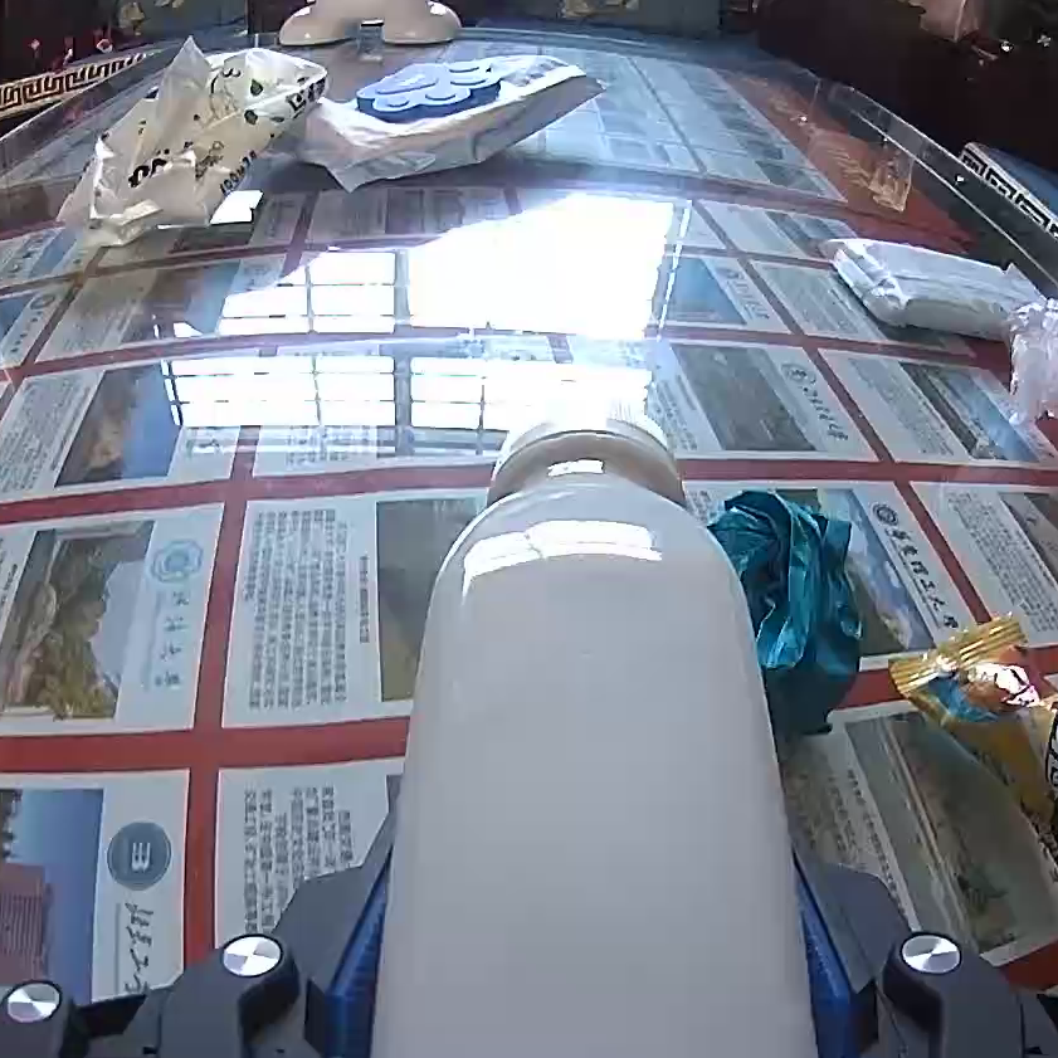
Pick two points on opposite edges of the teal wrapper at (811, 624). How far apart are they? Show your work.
Physical size ≈ 4.8 cm
Edges: (768, 491), (838, 705)
Apparent size = √((838 - 768)² + (705 - 491)²) = 225 px
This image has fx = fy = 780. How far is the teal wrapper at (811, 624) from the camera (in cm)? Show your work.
Distance = focal length × physical size / apparent size = 780 × 4.8 / 225 = 16.6 cm
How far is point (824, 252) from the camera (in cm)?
36.6
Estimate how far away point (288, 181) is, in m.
0.35
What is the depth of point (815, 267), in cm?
35.3
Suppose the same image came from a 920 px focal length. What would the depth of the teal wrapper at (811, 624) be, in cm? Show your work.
Distance = focal length × physical size / apparent size = 920 × 4.8 / 225 = 19.6 cm
